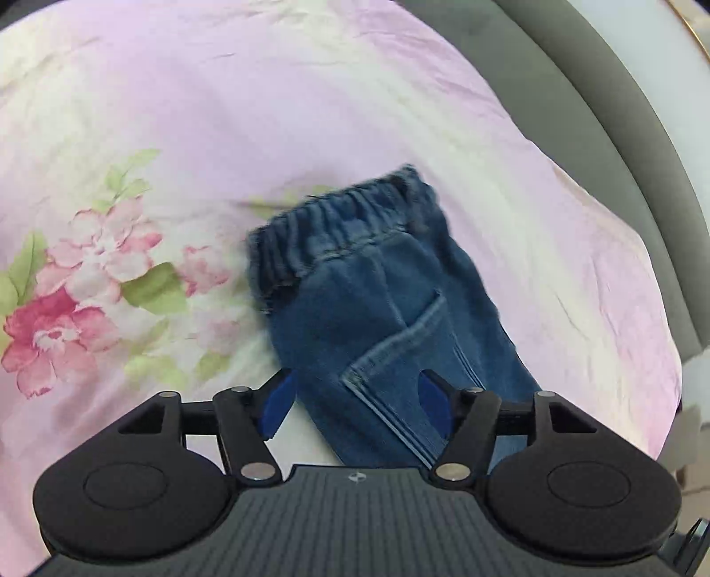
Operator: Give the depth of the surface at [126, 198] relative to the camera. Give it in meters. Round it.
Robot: 0.16
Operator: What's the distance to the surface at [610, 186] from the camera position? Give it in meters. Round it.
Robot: 0.83
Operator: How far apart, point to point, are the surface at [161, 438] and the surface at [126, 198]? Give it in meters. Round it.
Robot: 0.17
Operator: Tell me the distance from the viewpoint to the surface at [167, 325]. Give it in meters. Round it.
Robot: 0.17
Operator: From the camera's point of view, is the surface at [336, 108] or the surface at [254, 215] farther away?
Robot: surface at [336, 108]
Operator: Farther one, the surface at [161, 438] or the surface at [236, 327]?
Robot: surface at [236, 327]
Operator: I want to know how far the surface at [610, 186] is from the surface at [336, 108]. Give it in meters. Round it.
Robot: 1.04
